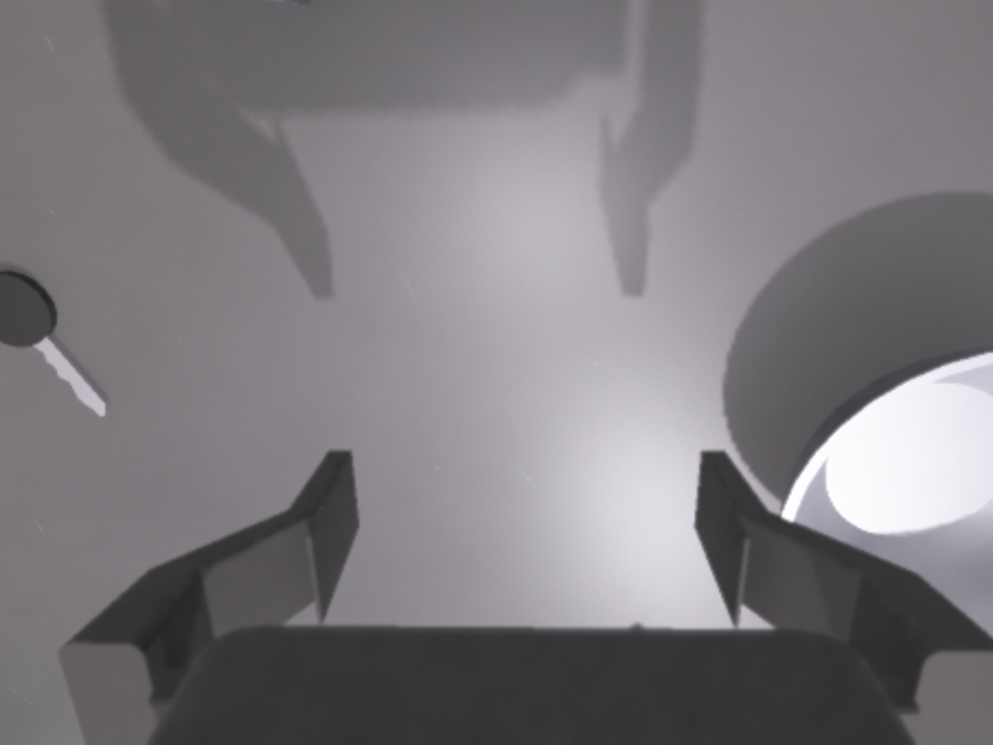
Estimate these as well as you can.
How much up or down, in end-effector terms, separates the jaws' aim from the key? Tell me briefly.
A correction of 2.4 cm up.

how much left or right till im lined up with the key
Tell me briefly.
Just about 14.5 cm to the left.

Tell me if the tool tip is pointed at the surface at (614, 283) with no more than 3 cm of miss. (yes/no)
No.

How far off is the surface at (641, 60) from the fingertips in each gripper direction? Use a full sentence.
It needs 2.8 cm to the right, 9.6 cm up and 4.2 cm forward.

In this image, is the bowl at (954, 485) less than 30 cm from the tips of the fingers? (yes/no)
Yes.

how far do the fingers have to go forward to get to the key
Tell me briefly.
4.3 cm from the fingertips.

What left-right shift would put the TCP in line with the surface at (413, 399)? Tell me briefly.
Should be 3.4 cm to the left.

